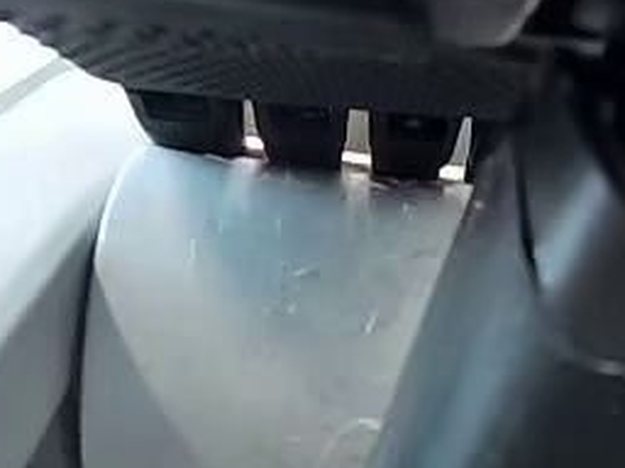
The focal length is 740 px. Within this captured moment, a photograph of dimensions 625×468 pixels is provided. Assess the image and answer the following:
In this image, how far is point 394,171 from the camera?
0.114 metres

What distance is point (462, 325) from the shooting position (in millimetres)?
59

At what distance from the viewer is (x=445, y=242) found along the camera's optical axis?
10.6cm

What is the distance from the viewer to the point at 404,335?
0.105m

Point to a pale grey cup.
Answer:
[257, 379]

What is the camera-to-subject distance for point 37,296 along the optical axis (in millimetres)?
112

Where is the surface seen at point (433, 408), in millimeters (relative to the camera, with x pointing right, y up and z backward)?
(10, -15, -62)

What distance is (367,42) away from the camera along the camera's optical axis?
0.063m

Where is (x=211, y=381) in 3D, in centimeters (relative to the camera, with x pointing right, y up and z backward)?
(-1.4, -2.2, -11.0)

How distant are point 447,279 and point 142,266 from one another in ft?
0.211

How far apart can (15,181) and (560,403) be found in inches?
4.21

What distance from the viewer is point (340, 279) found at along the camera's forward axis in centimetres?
11.0

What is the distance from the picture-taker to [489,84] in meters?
0.081
